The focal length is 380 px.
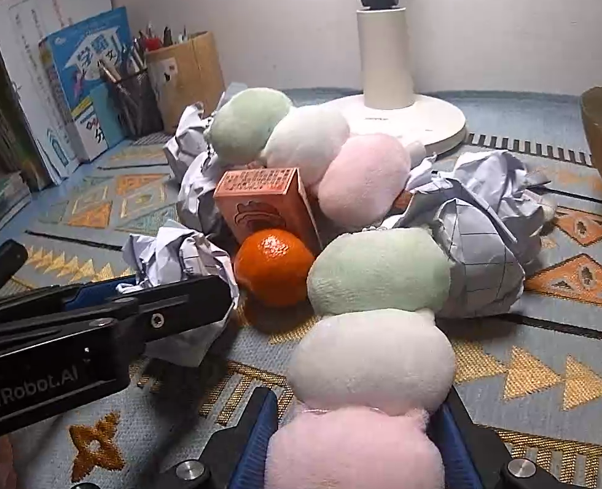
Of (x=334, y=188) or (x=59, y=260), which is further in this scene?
(x=59, y=260)

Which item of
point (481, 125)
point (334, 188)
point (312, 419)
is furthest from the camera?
point (481, 125)

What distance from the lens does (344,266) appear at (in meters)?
0.13

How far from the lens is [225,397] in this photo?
0.15m

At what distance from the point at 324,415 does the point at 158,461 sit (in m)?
0.09

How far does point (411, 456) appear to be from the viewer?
77mm

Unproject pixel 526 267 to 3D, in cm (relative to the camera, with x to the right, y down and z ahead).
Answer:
(11.7, 0.9, 17.4)

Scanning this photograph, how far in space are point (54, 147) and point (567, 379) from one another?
60.2 cm

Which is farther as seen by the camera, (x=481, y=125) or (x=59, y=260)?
(x=481, y=125)

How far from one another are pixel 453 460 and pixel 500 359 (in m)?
0.07

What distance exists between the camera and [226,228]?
0.738 ft

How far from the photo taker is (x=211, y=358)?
0.17m

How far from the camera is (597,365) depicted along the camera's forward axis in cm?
11.9

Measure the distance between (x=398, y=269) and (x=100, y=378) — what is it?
97mm

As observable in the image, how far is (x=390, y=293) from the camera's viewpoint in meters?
0.12

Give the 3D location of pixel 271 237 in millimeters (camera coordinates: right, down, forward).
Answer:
(-13, -3, 170)

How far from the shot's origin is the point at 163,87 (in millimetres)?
418

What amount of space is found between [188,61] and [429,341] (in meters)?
0.43

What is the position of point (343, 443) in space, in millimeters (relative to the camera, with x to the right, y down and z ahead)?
(10, 48, 82)

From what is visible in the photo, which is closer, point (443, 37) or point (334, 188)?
point (334, 188)

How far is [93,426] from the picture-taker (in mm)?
149

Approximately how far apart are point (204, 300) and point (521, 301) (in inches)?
5.63

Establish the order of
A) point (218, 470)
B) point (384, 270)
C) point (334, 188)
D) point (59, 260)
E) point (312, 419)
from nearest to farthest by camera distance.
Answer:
1. point (218, 470)
2. point (312, 419)
3. point (384, 270)
4. point (334, 188)
5. point (59, 260)
